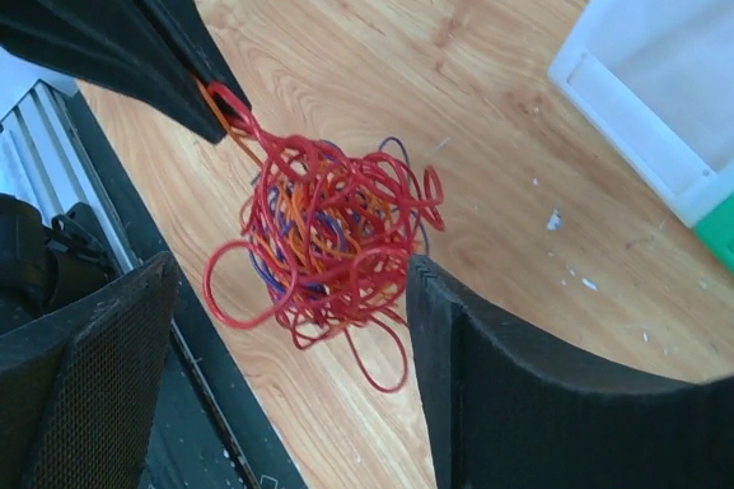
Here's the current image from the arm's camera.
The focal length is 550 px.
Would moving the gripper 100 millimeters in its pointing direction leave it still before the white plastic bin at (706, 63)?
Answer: Yep.
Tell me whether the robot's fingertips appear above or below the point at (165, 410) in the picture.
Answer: Above.
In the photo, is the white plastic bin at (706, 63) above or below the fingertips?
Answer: Above.
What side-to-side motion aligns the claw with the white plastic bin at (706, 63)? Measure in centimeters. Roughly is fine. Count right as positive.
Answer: +24
